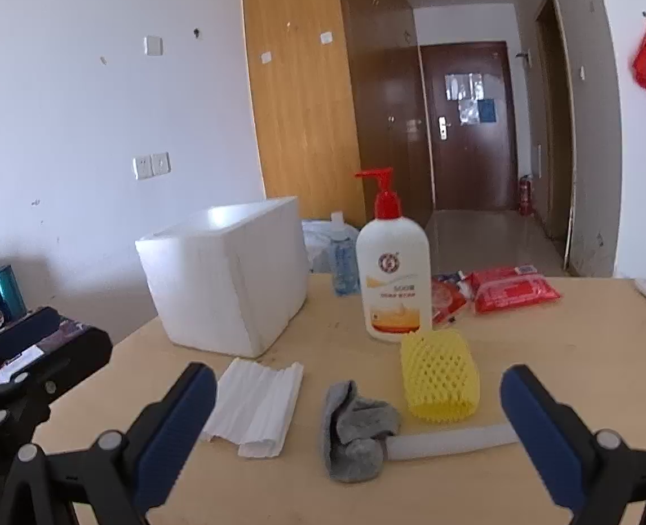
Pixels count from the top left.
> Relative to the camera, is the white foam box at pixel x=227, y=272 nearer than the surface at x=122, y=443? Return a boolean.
false
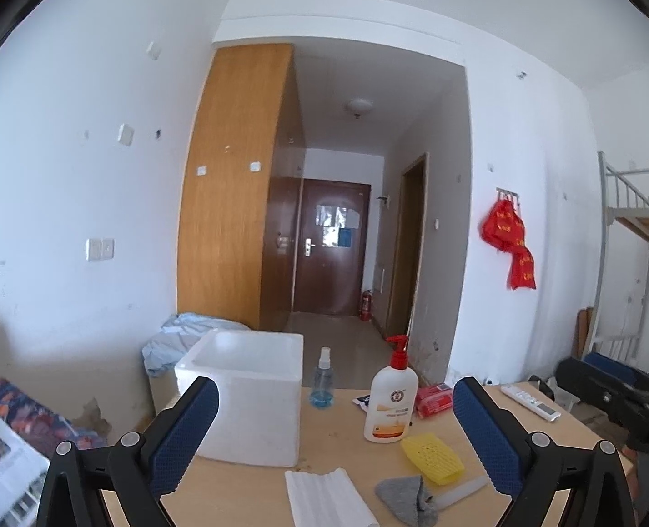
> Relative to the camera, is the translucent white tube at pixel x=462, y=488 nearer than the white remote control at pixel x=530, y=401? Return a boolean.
true
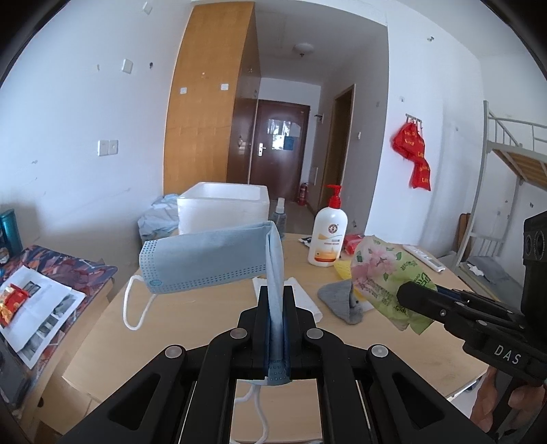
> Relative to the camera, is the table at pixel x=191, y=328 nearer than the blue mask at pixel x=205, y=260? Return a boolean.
false
